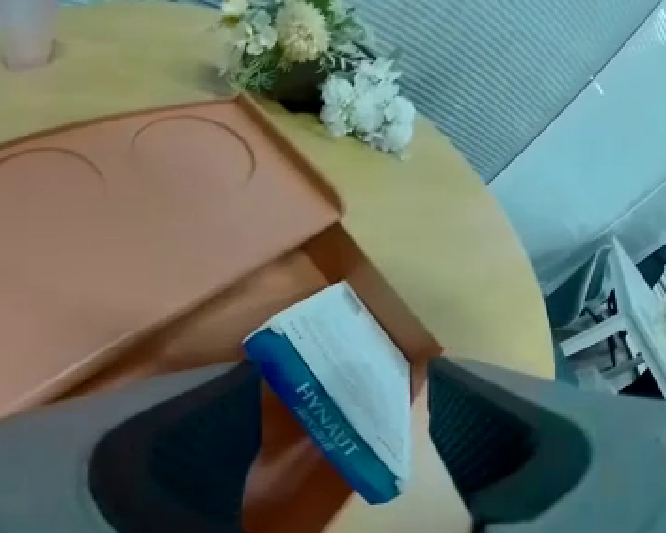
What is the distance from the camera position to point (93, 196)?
131 millimetres

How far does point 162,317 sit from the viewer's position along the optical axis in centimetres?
12.6

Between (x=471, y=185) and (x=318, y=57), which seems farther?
(x=471, y=185)

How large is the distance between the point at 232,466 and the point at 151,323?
0.249 ft

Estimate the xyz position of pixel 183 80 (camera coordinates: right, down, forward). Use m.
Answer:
(-0.209, -0.245, 0.313)

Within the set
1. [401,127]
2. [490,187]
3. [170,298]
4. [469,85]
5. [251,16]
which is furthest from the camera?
[490,187]

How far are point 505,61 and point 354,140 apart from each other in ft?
2.287

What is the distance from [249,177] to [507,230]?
1.817 feet

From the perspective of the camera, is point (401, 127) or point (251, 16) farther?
point (401, 127)

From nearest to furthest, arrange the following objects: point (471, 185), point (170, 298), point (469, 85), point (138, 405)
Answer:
point (138, 405) → point (170, 298) → point (471, 185) → point (469, 85)

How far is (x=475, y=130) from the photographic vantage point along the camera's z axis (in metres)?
0.881

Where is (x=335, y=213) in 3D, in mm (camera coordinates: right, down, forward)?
(2, -39, 208)

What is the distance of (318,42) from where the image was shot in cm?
26.0

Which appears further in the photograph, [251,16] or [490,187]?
[490,187]

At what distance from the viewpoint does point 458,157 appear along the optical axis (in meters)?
0.630

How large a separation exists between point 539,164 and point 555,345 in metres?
0.810

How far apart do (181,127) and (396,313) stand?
8.40 inches

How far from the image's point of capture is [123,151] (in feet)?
0.492

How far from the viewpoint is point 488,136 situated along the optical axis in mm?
899

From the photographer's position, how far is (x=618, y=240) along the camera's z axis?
55.65 inches

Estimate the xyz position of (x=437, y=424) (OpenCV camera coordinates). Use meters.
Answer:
(0.035, 0.056, 0.090)

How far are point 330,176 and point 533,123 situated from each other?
984 millimetres

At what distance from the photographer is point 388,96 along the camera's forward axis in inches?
15.02
